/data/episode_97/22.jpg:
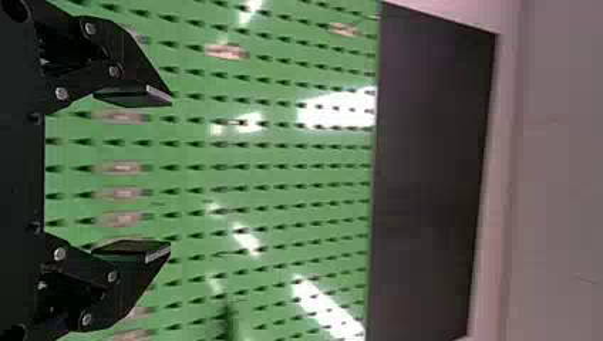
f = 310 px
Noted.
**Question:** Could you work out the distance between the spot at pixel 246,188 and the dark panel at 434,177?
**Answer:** 27.2 inches.

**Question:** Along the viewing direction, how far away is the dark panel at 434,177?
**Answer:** 42.0 inches.

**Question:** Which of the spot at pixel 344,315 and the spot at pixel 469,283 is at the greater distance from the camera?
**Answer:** The spot at pixel 469,283.

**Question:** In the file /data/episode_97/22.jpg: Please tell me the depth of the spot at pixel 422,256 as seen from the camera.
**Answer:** 42.7 inches.

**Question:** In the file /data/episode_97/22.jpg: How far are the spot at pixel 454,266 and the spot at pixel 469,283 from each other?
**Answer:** 5.4 inches.

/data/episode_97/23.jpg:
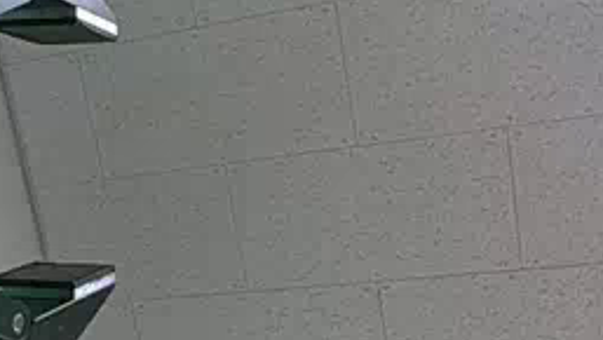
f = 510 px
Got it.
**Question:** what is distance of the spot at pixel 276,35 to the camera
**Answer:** 40.9 inches.

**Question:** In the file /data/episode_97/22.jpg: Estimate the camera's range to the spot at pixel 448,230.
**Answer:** 44.5 inches.

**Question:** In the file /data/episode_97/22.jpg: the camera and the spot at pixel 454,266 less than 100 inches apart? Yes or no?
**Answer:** Yes.

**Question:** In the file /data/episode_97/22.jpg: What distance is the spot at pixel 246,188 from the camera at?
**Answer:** 27.9 inches.

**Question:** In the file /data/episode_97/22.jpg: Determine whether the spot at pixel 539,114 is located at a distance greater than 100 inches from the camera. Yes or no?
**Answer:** No.

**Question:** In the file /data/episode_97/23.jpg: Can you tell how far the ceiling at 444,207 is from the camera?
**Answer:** 40.6 inches.

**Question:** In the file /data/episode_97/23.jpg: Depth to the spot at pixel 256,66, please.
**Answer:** 41.7 inches.

